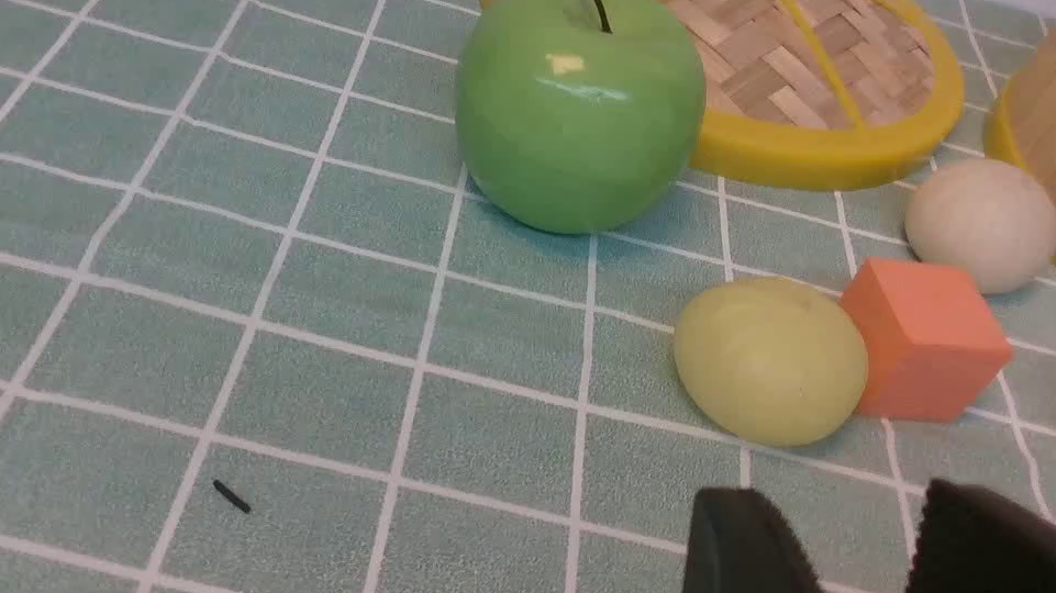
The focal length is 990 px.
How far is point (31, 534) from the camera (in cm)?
22.0
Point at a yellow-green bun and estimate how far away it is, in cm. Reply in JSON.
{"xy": [767, 339], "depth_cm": 27.9}
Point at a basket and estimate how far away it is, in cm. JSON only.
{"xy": [835, 87], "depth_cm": 40.6}
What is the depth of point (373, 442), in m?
0.260
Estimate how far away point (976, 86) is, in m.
0.483
